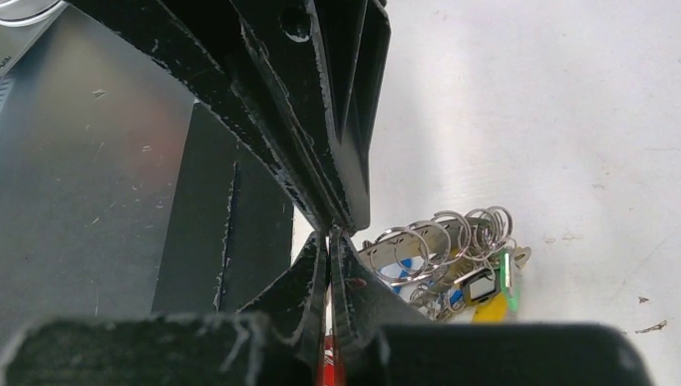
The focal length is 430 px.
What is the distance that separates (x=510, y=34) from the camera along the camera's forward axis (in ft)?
1.225

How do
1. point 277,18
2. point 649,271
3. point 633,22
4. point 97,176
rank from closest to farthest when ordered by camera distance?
1. point 277,18
2. point 649,271
3. point 633,22
4. point 97,176

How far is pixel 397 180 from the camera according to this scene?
34.5 centimetres

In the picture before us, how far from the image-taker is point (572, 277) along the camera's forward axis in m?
0.274

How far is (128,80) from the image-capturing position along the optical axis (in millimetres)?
520

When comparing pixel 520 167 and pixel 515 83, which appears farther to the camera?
pixel 515 83

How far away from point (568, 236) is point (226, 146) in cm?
30.4

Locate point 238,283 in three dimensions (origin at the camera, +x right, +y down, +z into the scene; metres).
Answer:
(-0.083, 0.074, 0.348)

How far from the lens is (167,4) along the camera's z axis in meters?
0.100

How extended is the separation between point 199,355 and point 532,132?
33.9 cm

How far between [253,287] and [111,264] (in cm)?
15.8

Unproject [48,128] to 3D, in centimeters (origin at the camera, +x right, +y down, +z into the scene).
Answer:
(-36.9, -8.2, 53.2)

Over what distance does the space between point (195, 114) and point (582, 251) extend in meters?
0.376

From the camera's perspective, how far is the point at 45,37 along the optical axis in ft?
2.089

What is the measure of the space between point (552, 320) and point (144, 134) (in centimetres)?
42.7

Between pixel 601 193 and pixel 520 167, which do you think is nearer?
pixel 601 193

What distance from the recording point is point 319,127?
0.415 ft

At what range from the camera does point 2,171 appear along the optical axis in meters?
0.524

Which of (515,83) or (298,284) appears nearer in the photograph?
(298,284)

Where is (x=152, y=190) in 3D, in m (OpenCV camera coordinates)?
(-0.188, -0.003, 0.426)

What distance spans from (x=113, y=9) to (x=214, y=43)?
24mm

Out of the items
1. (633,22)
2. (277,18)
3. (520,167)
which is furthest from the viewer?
(633,22)

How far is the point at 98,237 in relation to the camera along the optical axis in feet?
1.379
